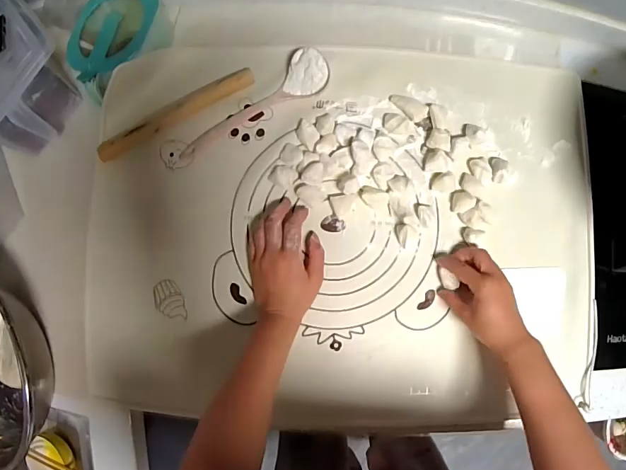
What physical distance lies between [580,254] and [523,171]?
0.453ft

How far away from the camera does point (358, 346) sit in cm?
52.0

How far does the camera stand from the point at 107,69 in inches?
19.60

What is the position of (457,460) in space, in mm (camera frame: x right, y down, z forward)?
(433, 721, 1196)

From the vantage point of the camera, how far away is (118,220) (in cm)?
56.5

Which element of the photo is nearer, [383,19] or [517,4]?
[517,4]

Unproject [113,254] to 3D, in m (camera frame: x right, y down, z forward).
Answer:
(-0.281, 0.024, 0.562)

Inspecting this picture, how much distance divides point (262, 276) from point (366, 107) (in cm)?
25.5

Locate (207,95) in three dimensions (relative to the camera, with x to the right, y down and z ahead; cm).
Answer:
(-14.7, -18.5, 55.5)

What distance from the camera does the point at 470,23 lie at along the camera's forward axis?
0.57 metres

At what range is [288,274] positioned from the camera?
1.597 ft

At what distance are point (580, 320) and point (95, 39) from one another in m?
0.77

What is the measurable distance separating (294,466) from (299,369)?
24.3cm

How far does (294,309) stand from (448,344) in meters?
0.20

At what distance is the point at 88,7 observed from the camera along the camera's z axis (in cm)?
50.9

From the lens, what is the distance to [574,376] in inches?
19.14

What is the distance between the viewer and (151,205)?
561 millimetres

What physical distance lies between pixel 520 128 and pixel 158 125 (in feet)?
1.62

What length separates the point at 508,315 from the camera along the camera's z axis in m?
0.44
